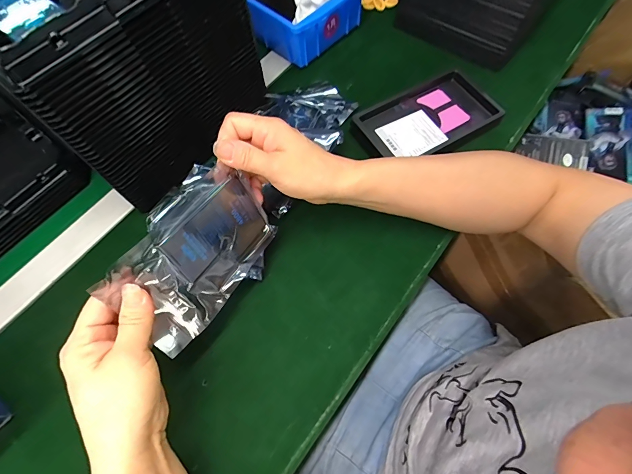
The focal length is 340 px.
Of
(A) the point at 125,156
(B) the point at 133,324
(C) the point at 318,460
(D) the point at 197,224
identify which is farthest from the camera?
(C) the point at 318,460

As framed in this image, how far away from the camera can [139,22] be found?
26.5cm

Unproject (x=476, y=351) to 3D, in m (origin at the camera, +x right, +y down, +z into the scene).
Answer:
(0.226, 0.162, 0.475)

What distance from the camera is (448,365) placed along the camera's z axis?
1.523 ft

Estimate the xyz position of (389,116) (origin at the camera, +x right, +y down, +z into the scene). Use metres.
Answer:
(0.089, -0.146, 0.406)

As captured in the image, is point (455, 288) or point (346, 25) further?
point (455, 288)

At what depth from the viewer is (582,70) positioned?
0.782 m

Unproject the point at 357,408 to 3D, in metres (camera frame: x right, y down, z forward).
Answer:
(0.065, 0.267, 0.525)

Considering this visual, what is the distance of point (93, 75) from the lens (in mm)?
263

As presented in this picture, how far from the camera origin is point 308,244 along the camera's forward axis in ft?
1.168

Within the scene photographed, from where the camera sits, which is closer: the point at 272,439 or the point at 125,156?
the point at 272,439

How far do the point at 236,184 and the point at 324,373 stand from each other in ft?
0.619

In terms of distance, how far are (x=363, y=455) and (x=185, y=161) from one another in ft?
1.531

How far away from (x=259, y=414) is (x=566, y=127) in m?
0.774

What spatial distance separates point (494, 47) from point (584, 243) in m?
0.289

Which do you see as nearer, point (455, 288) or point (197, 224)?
point (197, 224)

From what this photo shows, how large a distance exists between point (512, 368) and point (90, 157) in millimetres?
416

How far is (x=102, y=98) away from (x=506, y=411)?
16.49 inches

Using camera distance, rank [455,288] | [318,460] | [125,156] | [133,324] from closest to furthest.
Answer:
[133,324]
[125,156]
[318,460]
[455,288]

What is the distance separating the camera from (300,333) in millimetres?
321

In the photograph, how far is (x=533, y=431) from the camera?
9.54 inches

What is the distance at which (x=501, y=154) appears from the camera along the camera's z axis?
0.329 m

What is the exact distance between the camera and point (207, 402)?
0.304 metres
